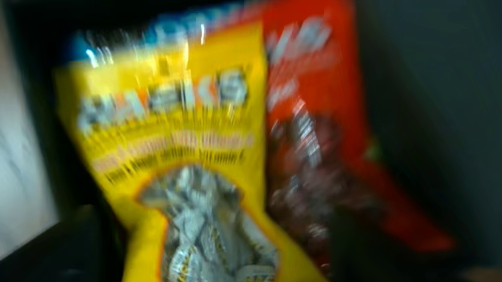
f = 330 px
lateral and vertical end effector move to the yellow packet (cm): left: 2.4, up: 0.4
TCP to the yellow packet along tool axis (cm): 7.5
